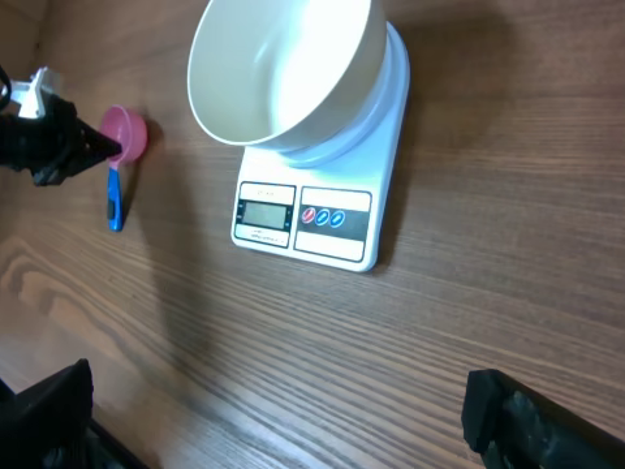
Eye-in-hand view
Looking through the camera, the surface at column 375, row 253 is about 33 centimetres away.
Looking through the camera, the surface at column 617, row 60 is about 27 centimetres away.
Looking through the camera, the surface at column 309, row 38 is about 36 centimetres away.
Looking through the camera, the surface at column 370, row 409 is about 32 centimetres away.
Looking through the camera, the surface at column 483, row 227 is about 30 centimetres away.
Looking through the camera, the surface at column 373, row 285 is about 34 centimetres away.
